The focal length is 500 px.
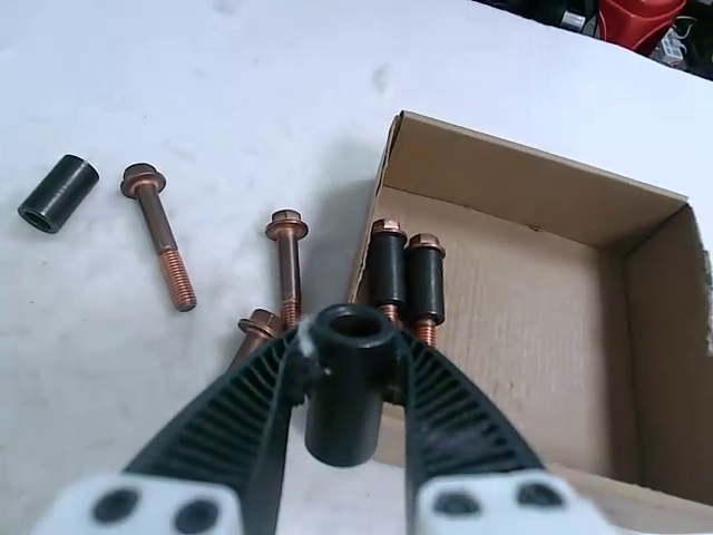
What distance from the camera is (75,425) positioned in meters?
0.191

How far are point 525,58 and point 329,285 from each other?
0.245 metres

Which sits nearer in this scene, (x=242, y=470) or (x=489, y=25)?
(x=242, y=470)

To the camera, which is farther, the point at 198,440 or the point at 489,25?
the point at 489,25

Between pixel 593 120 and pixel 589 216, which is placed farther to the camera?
pixel 593 120

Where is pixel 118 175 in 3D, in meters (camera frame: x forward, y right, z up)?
(0.253, -0.124, 0.046)

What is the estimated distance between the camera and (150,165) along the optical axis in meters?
0.243

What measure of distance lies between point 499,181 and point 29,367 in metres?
0.227

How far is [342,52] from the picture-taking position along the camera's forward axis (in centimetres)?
33.5

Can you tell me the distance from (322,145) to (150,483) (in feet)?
0.775

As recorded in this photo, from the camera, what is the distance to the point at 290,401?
113 mm

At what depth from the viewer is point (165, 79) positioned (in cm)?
29.3

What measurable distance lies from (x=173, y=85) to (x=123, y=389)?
0.588 ft

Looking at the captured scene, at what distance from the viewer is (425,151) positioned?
0.254 metres

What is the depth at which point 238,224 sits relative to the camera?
0.251 meters

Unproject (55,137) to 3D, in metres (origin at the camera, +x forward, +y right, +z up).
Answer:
(0.258, -0.160, 0.067)

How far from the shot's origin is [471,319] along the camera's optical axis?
0.810 ft
